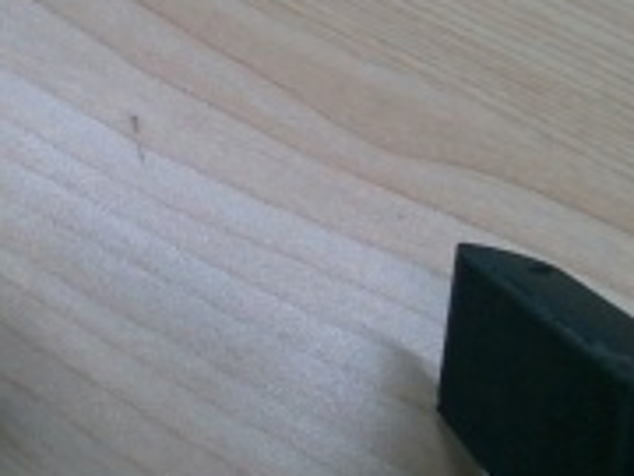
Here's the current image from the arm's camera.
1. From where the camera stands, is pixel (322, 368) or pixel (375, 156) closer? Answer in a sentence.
That would be pixel (322, 368).
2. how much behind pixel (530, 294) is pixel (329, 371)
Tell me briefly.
Close to 27 millimetres.
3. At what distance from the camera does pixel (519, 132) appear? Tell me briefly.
Depth: 139 millimetres.
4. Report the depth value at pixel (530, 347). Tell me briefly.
About 80 millimetres from the camera.
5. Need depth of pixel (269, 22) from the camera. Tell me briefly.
Roughly 143 millimetres from the viewpoint.
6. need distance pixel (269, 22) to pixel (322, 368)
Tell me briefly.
roughly 68 millimetres
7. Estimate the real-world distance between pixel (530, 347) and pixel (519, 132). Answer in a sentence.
My estimate is 67 millimetres.
